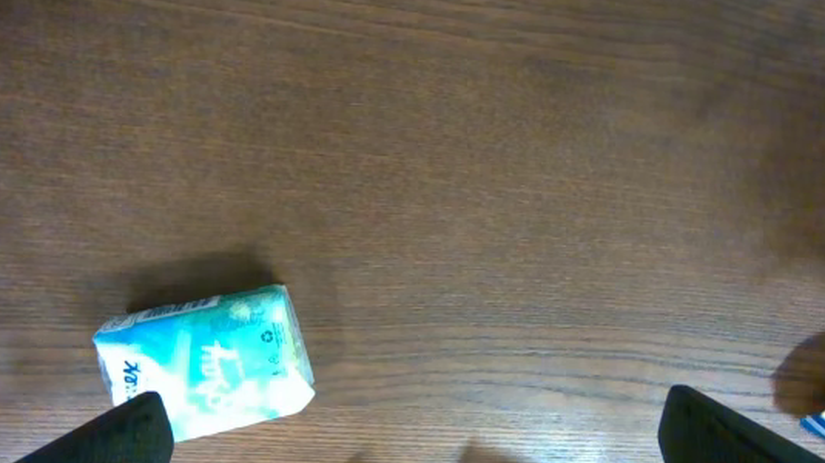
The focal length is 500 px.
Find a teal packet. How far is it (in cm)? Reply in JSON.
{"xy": [210, 352], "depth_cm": 19.6}
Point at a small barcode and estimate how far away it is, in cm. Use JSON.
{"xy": [173, 309], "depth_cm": 20.2}
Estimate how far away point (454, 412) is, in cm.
24.3
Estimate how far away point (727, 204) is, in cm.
25.3
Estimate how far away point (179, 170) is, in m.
0.214
